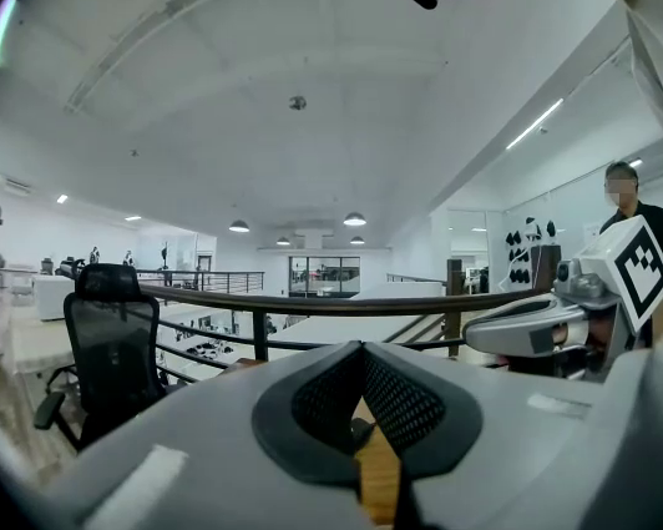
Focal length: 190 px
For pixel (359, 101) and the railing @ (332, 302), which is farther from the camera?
pixel (359, 101)
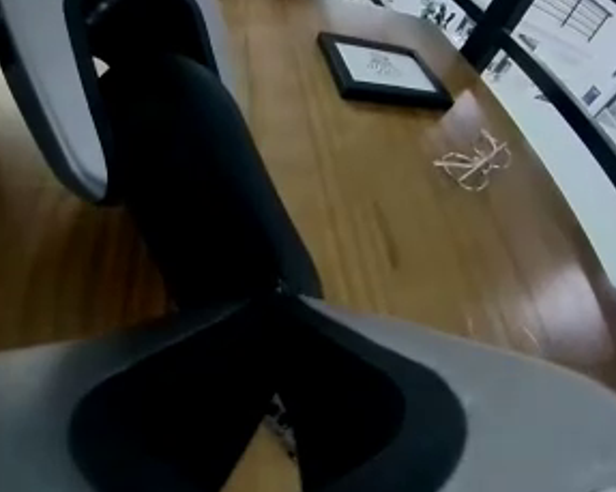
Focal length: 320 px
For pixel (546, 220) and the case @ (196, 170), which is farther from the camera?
pixel (546, 220)
